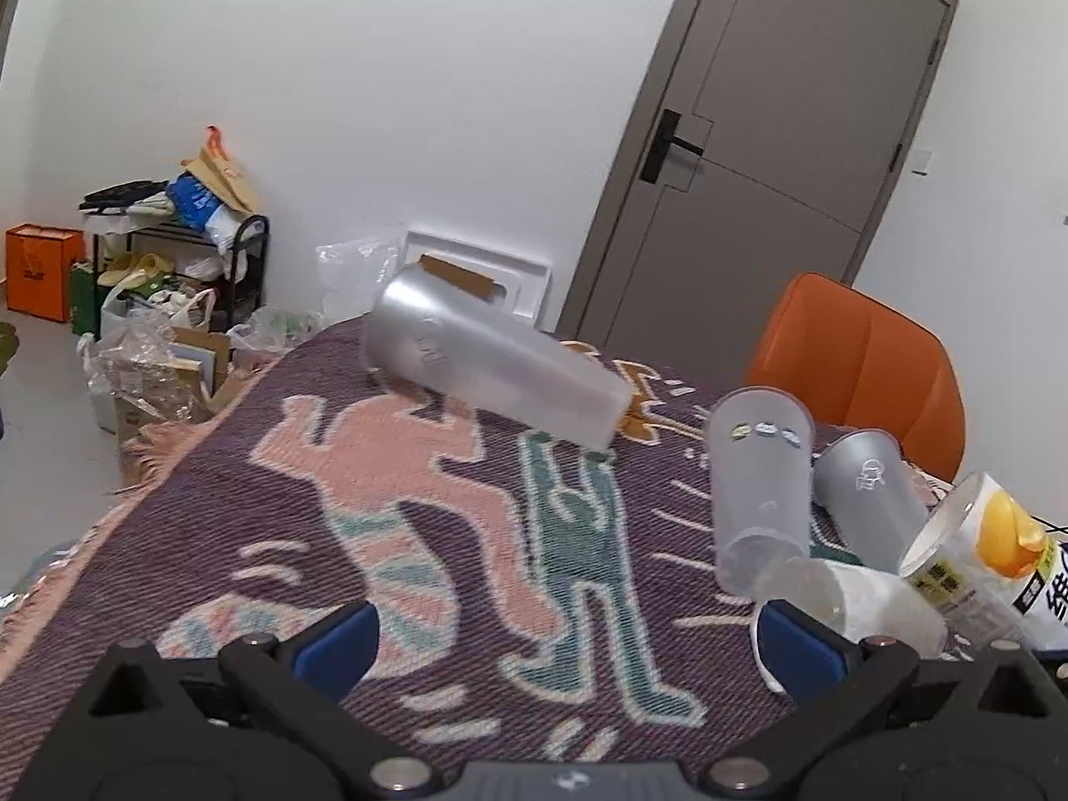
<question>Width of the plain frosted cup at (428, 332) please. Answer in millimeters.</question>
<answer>Roughly 68 millimeters.</answer>
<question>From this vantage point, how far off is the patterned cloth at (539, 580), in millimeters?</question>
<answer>Roughly 286 millimeters.</answer>
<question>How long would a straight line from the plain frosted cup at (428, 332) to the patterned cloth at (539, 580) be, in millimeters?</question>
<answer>Roughly 185 millimeters.</answer>
